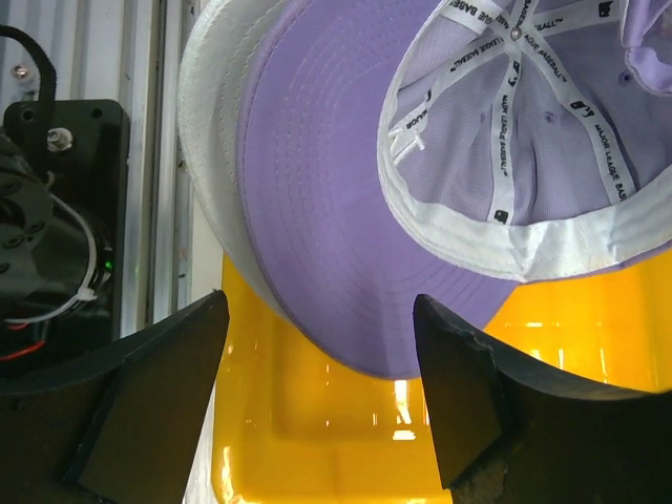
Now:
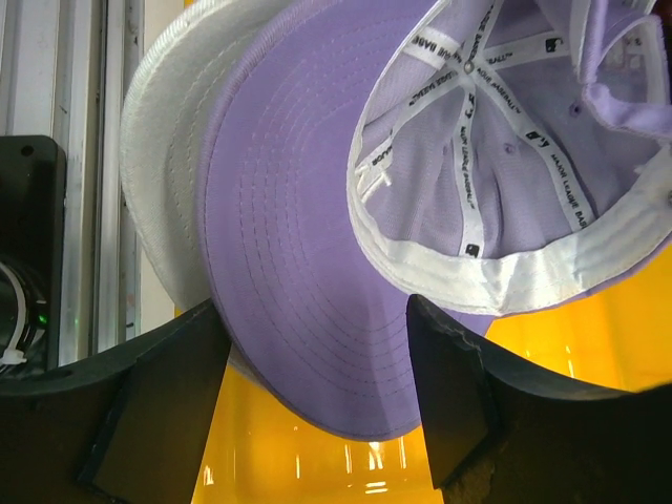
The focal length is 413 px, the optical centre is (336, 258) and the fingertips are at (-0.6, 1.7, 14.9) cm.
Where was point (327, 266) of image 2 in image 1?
[354, 218]
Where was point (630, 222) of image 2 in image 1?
[668, 192]
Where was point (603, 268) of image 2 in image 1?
[639, 240]
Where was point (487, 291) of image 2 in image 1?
[513, 257]
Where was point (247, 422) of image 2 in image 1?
[283, 357]
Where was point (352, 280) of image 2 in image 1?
[377, 234]
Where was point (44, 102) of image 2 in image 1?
[111, 69]
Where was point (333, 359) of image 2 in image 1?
[357, 305]
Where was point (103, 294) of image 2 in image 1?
[159, 247]
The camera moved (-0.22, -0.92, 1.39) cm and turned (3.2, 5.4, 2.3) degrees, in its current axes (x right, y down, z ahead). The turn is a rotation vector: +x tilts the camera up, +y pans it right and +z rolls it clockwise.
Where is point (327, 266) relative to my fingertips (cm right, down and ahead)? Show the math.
Match in image 1: (354, 218)
Lens distortion: small
With the camera's turn undone = (354, 218) rotated by (-3.2, -5.4, -2.3) degrees = (314, 241)
Disparity in y = 241 - 266 = -25 px
Pixels from centre = 241 - 258 = -17 px
Depth = (focal length * move down - pixels from centre * move ahead) / disparity = (413 * (-0.92) - (-17) * 1.39) / (-25) = (-379.96 - (-23.63)) / (-25) = -356.33 / (-25) = 14.3 cm
Right of the camera = (x - centre x) * depth / focal length = (327 - 336) * 14.3 / 413 = -0.3 cm
Down from the camera = (y - centre y) * depth / focal length = (266 - 258) * 14.3 / 413 = 0.3 cm
From the fingertips = (right, down, depth) - fingertips = (-0.3, 0.3, 14.3) - (-0.6, 1.7, 14.9) = (0.3, -1.4, -0.6) cm
Would the fingertips close on that exact spot? maybe
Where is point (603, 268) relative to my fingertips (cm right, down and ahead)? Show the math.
Match in image 1: (639, 240)
Lens distortion: small
With the camera's turn undone = (639, 240) rotated by (-3.2, -5.4, -2.3) degrees = (582, 253)
Disparity in x = 582 - 603 = -21 px
Pixels from centre = 582 - 336 = 246 px
Depth = (focal length * move right - pixels from centre * move ahead) / disparity = (413 * (-0.22) - 246 * 1.39) / (-21) = (-90.86 - 341.94) / (-21) = -432.8 / (-21) = 20.6 cm
Right of the camera: about 13.5 cm
Down from the camera: about 0.5 cm
From the fingertips = (right, down, depth) - fingertips = (13.5, 0.5, 20.6) - (-0.6, 1.7, 14.9) = (14.1, -1.2, 5.7) cm
Would the fingertips close on that exact spot? no
